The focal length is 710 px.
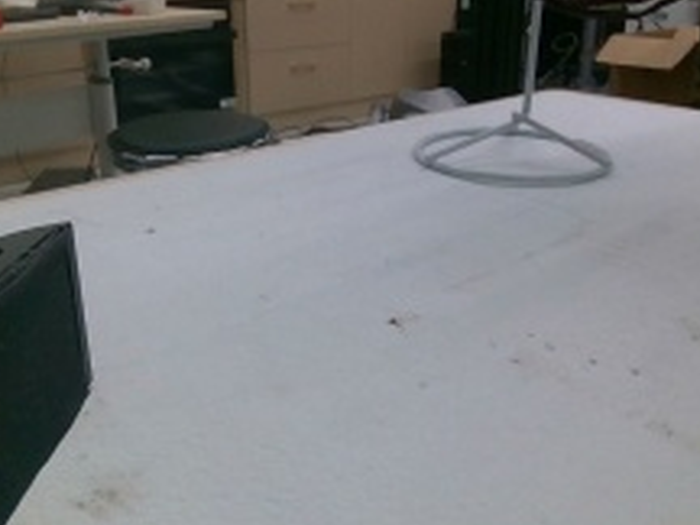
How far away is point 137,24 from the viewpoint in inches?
61.24

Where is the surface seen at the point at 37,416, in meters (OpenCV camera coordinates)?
(-0.034, 0.017, 0.077)

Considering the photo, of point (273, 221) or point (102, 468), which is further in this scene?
point (273, 221)

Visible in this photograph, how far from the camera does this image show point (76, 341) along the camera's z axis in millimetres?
85

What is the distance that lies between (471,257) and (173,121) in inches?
47.88

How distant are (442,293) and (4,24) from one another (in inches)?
57.68

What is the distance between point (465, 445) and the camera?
0.703 feet

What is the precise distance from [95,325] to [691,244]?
0.285 m

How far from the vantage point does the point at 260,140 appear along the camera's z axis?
1343 mm

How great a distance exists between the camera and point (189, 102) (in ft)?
9.796

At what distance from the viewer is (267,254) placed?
0.345m

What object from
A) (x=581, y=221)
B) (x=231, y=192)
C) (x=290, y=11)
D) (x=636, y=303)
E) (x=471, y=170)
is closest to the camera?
(x=636, y=303)

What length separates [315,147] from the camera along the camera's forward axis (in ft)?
1.718

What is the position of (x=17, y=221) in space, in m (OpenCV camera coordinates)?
(-0.182, -0.022, 0.385)

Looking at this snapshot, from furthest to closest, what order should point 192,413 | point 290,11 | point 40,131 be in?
point 290,11 → point 40,131 → point 192,413

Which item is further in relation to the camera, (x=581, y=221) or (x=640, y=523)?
(x=581, y=221)

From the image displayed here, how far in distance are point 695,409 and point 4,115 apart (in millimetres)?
1961

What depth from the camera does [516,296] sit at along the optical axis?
0.302 meters

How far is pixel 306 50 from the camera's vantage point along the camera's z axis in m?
3.124

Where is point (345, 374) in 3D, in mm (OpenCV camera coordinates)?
(-2, 39, 249)

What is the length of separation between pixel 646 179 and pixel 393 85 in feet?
10.296

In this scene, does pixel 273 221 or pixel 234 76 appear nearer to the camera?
pixel 273 221

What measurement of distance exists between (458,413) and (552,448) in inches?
1.22
